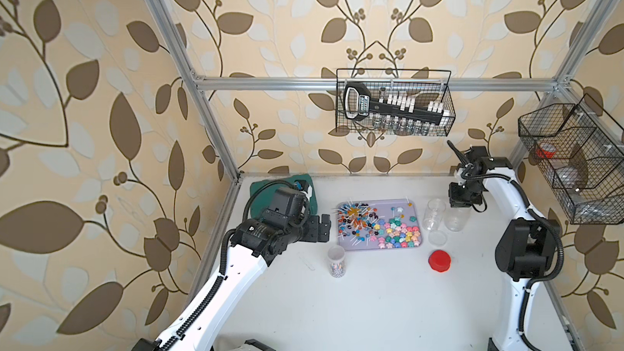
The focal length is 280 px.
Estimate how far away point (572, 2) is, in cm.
77.1
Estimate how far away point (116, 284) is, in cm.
66.1
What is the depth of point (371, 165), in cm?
123.2
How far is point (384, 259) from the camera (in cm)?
98.6
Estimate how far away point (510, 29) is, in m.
0.825
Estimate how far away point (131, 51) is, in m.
0.698
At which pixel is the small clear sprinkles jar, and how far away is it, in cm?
(336, 254), 88.1 cm
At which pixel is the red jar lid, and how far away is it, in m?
(438, 260), 0.960 m
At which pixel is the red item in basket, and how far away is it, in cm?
(546, 150), 82.2 cm
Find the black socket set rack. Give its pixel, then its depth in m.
(392, 114), 0.876 m
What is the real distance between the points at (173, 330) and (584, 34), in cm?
120.2
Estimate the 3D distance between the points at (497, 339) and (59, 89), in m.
1.046
